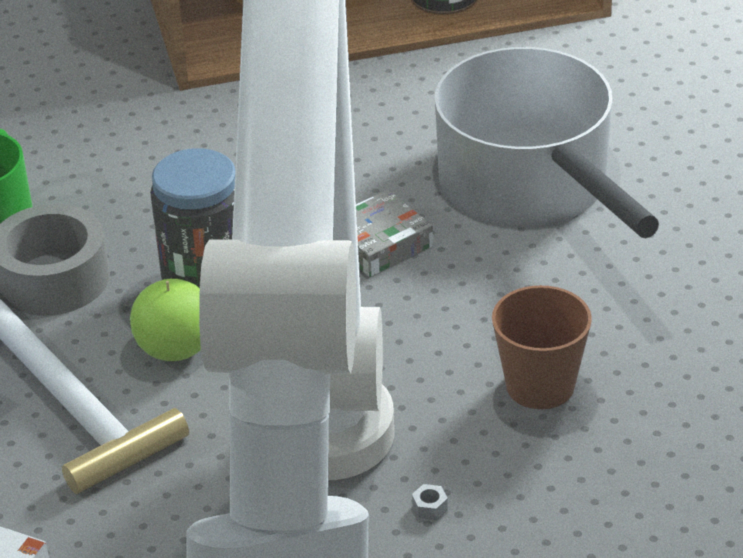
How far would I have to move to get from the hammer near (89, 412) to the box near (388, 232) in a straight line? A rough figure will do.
0.3 metres
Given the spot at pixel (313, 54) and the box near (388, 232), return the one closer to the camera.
the spot at pixel (313, 54)
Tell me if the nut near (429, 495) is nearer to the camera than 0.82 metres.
no
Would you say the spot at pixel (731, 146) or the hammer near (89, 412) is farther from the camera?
the spot at pixel (731, 146)
